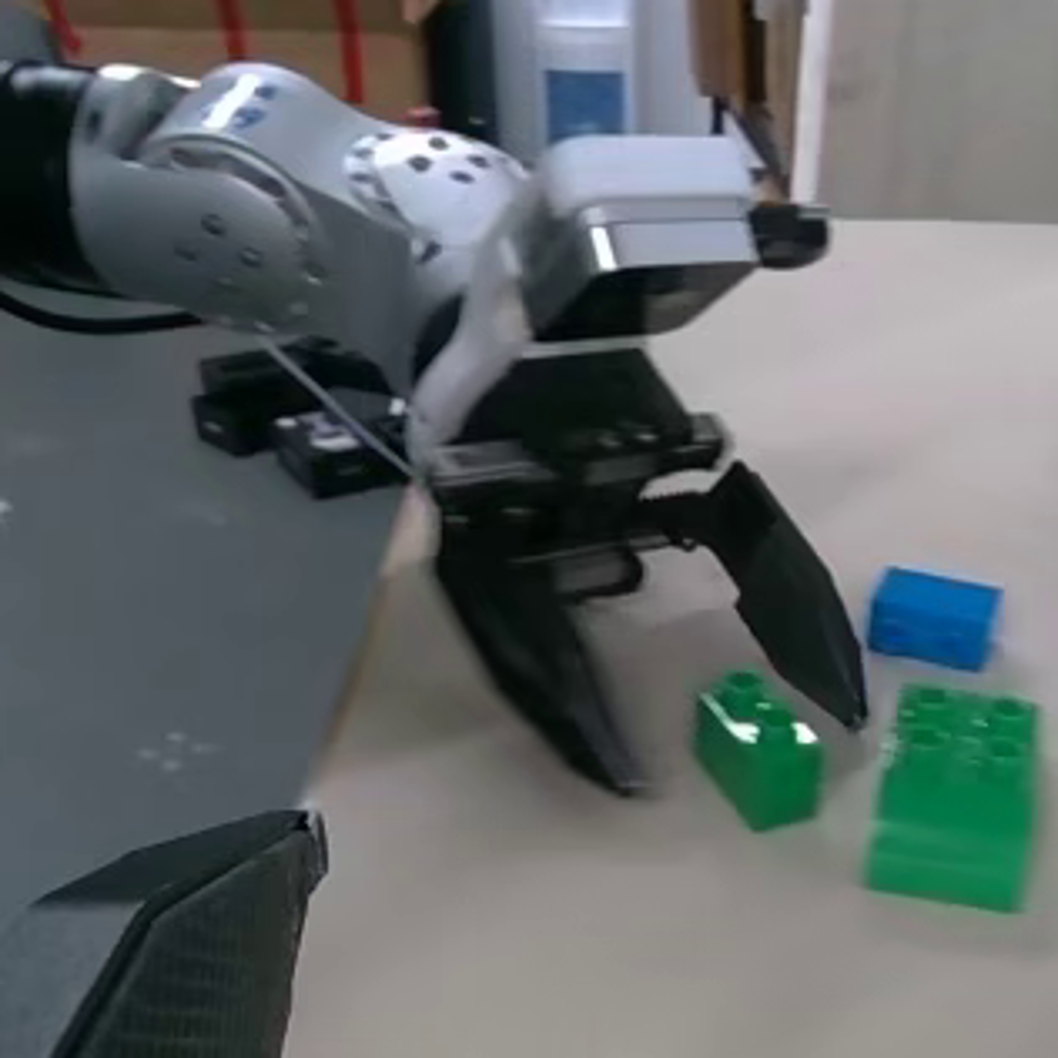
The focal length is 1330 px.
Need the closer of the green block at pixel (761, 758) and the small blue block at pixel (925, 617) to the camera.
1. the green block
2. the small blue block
1
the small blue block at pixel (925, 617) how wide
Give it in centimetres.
2.1 cm
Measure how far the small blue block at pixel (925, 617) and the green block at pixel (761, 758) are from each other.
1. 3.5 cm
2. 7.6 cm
2
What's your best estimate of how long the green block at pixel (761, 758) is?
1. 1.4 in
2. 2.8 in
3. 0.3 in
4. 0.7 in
1
